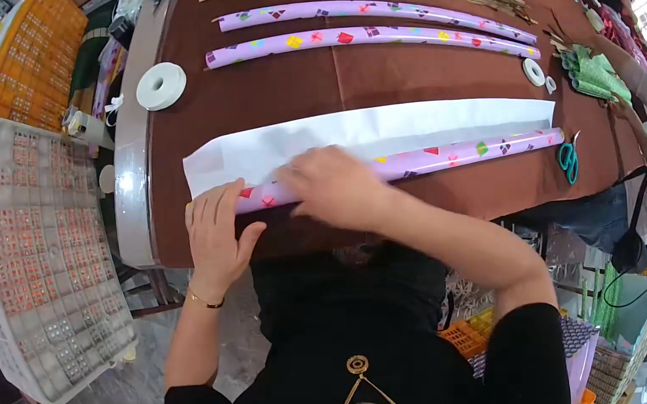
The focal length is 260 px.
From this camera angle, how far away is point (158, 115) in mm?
339

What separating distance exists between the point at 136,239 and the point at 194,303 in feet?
0.49

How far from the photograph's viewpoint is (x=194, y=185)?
1.081 ft

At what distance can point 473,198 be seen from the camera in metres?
0.36

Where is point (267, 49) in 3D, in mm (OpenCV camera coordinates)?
(-83, -230, 335)

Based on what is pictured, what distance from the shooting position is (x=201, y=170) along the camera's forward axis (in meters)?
0.33

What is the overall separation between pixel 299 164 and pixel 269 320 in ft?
1.09

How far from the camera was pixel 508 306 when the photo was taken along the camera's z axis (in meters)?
0.23

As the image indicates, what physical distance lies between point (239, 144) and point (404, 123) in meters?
0.23

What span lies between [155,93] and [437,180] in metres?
0.45

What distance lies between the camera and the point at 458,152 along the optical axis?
13.09 inches

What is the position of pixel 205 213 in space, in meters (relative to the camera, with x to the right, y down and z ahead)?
(-0.140, 0.013, 0.284)

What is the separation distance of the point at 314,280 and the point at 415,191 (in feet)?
0.76

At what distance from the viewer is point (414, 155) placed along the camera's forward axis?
33.0cm

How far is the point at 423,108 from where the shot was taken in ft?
1.16

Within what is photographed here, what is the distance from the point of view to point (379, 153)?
1.111 feet

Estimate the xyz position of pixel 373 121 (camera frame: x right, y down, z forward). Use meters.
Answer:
(0.071, -0.114, 0.350)
